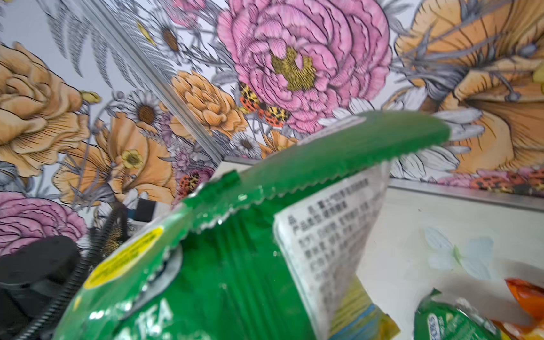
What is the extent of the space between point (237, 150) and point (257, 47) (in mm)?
450

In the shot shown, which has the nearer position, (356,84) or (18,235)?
(356,84)

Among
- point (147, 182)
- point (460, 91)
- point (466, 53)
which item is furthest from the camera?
point (147, 182)

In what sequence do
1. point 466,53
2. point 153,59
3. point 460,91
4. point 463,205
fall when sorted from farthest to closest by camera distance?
point 153,59, point 463,205, point 460,91, point 466,53

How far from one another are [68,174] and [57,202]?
0.07 meters

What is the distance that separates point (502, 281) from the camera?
363 millimetres

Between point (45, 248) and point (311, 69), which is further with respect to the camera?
point (311, 69)

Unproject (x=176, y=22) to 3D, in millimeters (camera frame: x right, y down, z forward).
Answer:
(-221, -316, 517)

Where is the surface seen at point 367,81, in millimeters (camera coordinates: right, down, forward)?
(173, -149, 406)

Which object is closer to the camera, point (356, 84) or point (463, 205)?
point (356, 84)

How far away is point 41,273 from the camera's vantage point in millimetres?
197

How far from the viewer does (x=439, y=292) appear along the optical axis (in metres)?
0.39

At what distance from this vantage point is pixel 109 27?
1.976ft

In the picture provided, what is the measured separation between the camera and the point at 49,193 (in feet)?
1.76

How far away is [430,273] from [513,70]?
0.33 m

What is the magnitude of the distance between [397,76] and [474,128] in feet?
0.52

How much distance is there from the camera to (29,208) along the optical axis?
1.673 ft

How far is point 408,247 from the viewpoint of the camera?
1.468ft

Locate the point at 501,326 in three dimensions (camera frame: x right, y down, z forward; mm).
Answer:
(333, 212, 302)

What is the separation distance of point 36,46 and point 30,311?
59.2 centimetres

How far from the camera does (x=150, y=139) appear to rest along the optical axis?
2.373 feet

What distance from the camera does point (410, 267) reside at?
42.6cm

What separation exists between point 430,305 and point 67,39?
942 millimetres
